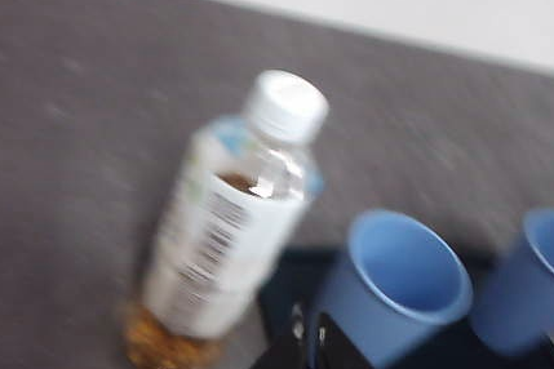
teleop here, will the bottle at x=248, y=177 fit between the pads at 12 centimeters open? Answer in JSON.
=> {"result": true}
